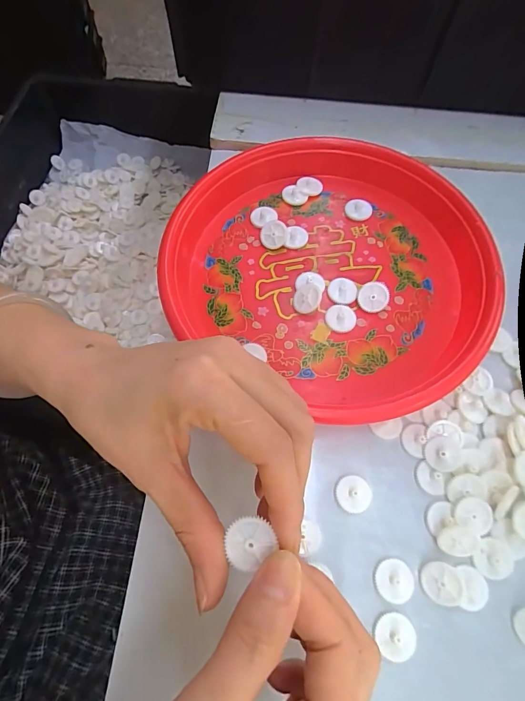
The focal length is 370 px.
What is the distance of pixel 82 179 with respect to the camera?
57.1 centimetres

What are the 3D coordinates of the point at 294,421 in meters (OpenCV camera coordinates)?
(0.013, 0.029, 0.154)

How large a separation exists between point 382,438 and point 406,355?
6.1 cm

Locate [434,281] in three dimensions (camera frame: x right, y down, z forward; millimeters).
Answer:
(131, -53, 285)

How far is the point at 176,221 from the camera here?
0.912ft

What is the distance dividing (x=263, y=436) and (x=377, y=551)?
0.134m

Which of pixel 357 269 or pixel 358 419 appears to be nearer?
pixel 358 419

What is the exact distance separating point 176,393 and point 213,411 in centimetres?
1.5

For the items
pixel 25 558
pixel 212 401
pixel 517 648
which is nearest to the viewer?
pixel 212 401

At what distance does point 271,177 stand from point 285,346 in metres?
0.157

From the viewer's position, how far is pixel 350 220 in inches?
12.20

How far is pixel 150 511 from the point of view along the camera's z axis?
0.224m

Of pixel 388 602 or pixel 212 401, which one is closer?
pixel 212 401

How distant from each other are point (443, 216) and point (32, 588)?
0.428m

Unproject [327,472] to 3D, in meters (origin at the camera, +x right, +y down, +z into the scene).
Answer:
(0.040, 0.076, 0.232)

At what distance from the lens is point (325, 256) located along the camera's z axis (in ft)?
0.972

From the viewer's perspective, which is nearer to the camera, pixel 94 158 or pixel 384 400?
pixel 384 400

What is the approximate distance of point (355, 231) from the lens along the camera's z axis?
0.305m

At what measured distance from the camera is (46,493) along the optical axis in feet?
1.012

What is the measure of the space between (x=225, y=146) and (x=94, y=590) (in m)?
0.392

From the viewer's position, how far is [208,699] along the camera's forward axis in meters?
0.115

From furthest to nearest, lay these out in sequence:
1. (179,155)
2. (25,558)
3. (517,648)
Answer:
(179,155)
(25,558)
(517,648)

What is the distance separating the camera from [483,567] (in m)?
0.212
